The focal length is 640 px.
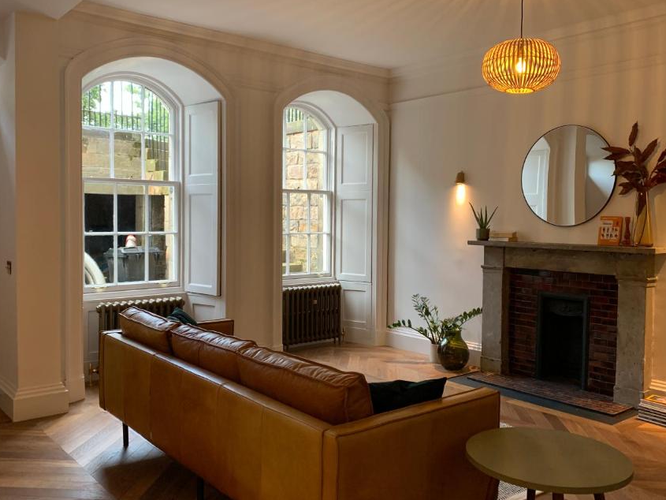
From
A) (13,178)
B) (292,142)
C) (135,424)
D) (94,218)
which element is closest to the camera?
(135,424)

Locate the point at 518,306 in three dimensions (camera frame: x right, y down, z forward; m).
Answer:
(1.63, 0.50, 5.66)

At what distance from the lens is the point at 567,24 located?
5133mm

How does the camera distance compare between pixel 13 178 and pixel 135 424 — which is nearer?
pixel 135 424

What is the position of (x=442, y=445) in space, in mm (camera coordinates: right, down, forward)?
(432, 772, 2539)

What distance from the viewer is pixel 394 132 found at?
264 inches

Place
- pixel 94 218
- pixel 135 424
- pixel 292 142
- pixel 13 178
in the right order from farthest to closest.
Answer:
1. pixel 292 142
2. pixel 94 218
3. pixel 13 178
4. pixel 135 424

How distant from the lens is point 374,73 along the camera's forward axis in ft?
21.6

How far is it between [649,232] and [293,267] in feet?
11.6

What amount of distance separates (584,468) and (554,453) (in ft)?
0.53

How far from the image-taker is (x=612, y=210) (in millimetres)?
4976

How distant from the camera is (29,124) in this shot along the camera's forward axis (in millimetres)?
4261

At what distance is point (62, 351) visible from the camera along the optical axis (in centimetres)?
467

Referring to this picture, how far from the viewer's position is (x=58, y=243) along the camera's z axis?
449 cm

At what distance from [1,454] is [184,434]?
1.42m

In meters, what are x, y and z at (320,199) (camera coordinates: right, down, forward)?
(-0.14, -0.56, 7.14)

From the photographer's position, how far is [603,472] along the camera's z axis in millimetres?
2301

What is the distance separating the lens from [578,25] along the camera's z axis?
16.7ft

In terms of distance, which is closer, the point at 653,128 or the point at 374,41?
the point at 653,128

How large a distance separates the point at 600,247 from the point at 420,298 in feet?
6.70

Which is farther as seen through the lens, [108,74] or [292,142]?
[292,142]

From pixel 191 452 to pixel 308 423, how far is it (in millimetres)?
989

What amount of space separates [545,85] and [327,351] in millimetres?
3762
